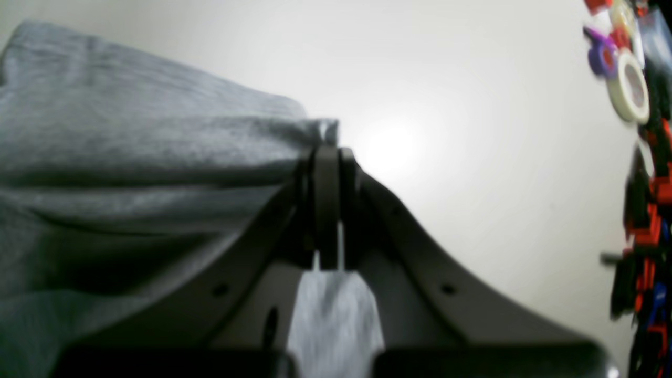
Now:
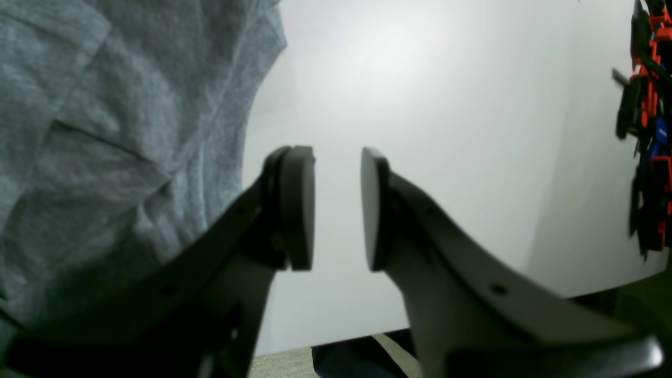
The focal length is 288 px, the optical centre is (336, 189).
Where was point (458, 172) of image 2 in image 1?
out of view
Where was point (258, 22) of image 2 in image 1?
out of view
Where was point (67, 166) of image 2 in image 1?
out of view
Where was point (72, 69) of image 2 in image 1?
out of view
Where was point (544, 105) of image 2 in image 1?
hidden
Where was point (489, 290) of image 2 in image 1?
on the gripper
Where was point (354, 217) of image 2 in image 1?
out of view
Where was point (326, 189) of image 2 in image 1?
out of view
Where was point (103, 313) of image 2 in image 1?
on the gripper
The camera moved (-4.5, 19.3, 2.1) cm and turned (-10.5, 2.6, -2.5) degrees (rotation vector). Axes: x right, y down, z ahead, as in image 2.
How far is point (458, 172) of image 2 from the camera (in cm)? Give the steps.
In image 1: out of view, so can't triangulate
Depth by eye ≈ 25.2 cm
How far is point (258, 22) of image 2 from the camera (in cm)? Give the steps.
In image 1: out of view, so can't triangulate
Depth by eye ≈ 16.1 cm
